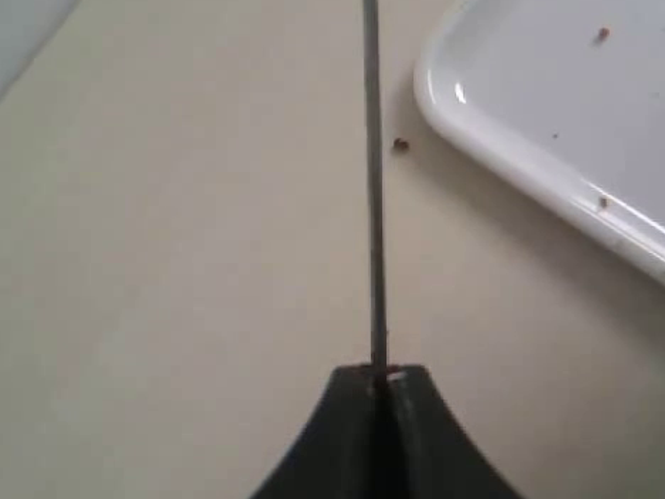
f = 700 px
1. The surface at 253,263 — depth?
26.3 centimeters
2. So how far is the surface at 442,97 from the surface at 141,195?
12.5 centimeters
3. Which one is closer to the lens, the surface at 540,432 or the surface at 141,195, in this image?
the surface at 540,432
4. How far is the surface at 391,258 from where the picture was taken?
25.0 centimeters
5. In this picture, how far from the camera is the surface at 606,330?
22.4 centimeters
6. Depth estimate for the surface at 442,97, please.
25.4 centimeters
7. The surface at 421,252 — depth?
24.7 centimeters
